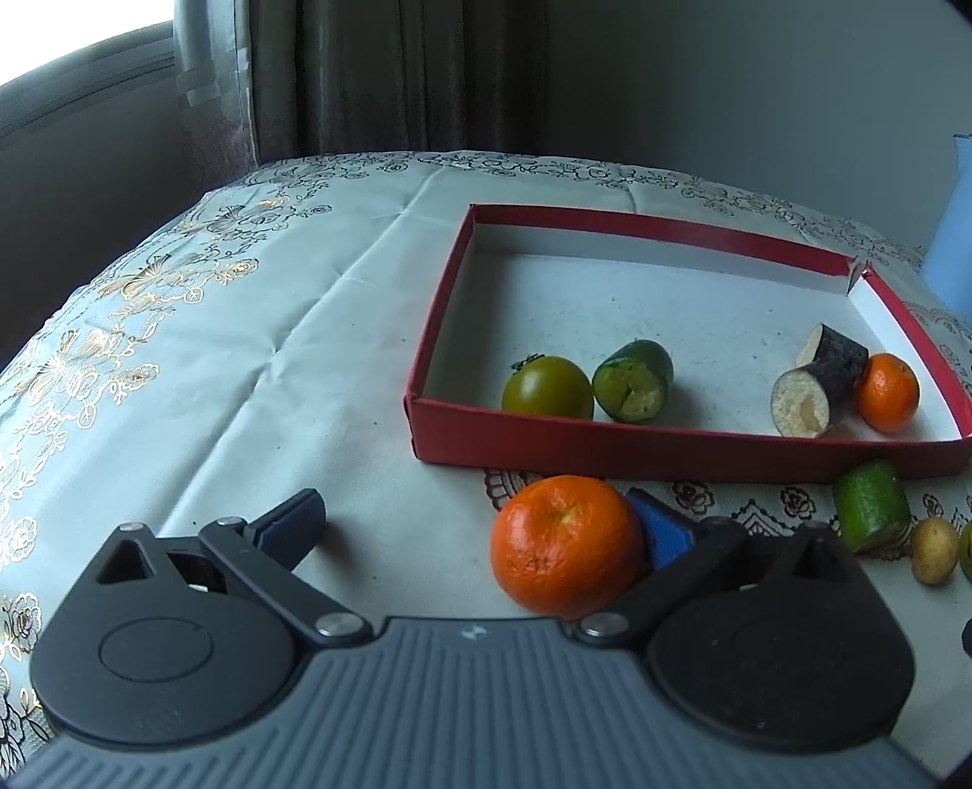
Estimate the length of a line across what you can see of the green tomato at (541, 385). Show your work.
Real size: about 3.0 cm
Edge pixels: (508, 382), (591, 390)
Size in the image = sqrt((591 - 508)^2 + (390 - 382)^2) = 83 px
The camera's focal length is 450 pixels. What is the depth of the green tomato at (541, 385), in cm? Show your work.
Distance from the camera = focal length * real size / size in the image = 450 * 3.0 / 83 = 16.3 cm
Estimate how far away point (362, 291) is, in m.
0.262
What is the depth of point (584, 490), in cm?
12.6
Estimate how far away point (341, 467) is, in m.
0.169
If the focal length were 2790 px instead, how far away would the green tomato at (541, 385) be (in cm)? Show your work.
Distance from the camera = focal length * real size / size in the image = 2790 * 3.0 / 83 = 100.8 cm
